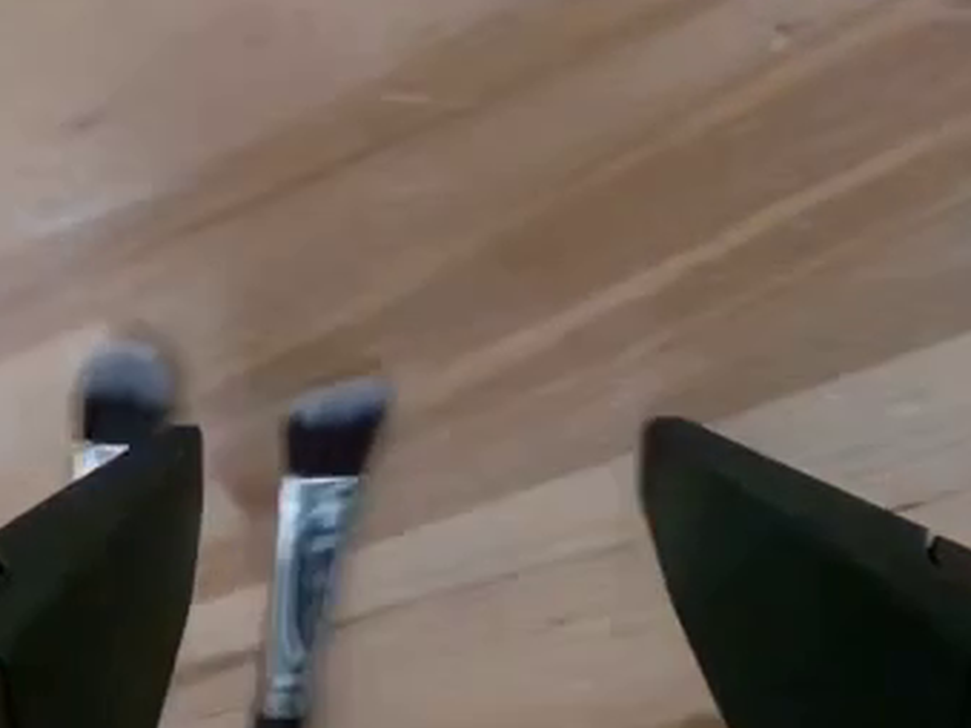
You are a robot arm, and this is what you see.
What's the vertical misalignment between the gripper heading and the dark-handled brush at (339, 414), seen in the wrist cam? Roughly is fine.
Up 2 millimetres
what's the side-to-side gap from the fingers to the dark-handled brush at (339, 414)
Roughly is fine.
Left 12 millimetres
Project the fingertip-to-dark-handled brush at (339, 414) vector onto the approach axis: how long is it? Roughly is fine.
6 millimetres
